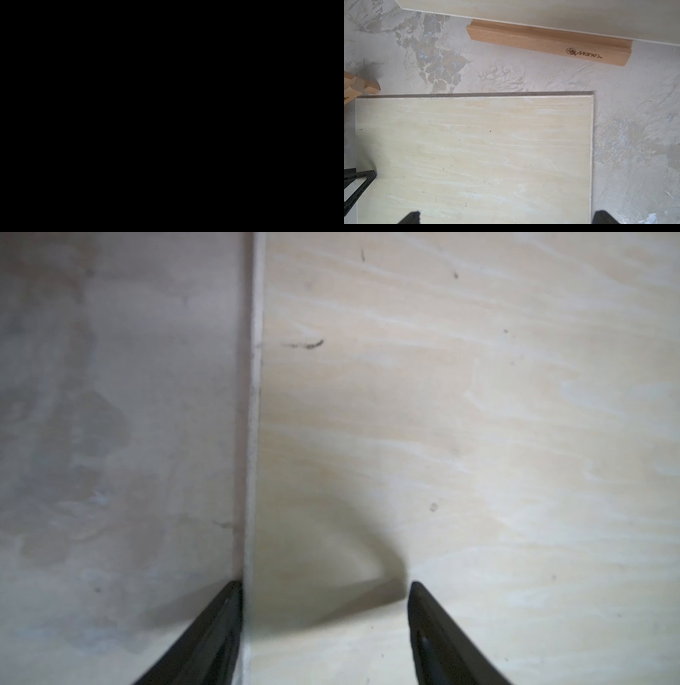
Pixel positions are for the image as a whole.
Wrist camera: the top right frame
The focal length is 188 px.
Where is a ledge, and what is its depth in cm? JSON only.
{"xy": [549, 42], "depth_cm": 21.2}
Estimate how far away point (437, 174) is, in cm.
32.9
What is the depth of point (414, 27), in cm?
34.6
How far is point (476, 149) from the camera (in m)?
0.30
